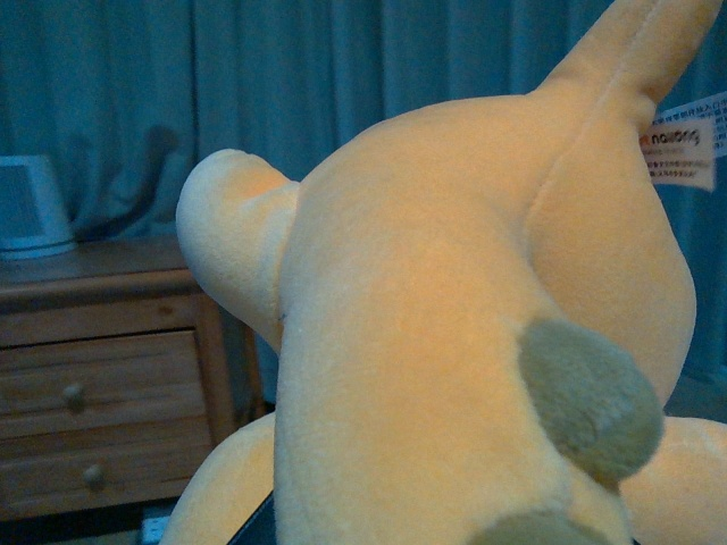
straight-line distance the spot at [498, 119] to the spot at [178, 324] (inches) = 24.8
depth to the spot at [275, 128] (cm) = 89.3
